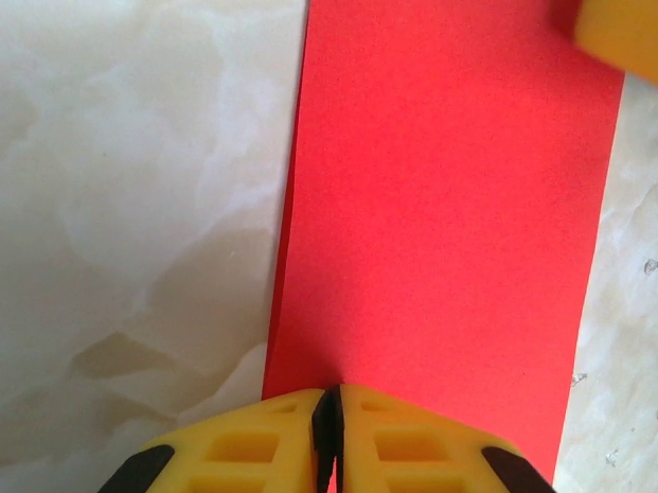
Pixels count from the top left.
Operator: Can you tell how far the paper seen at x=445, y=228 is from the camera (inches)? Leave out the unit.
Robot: 4
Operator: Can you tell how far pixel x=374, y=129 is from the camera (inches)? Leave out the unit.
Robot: 3
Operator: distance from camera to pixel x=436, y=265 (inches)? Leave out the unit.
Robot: 4
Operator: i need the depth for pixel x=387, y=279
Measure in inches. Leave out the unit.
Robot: 4
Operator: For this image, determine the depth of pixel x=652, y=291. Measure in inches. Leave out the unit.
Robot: 6
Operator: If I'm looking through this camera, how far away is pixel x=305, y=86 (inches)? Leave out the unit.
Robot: 3
